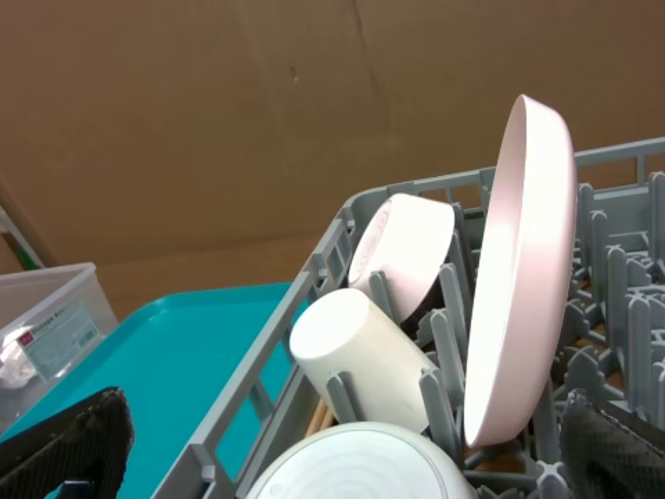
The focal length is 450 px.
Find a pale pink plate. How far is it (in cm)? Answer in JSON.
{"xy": [531, 216], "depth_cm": 16.5}
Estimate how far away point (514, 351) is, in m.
0.17
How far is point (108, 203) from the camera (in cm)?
82.5
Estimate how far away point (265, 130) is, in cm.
64.2
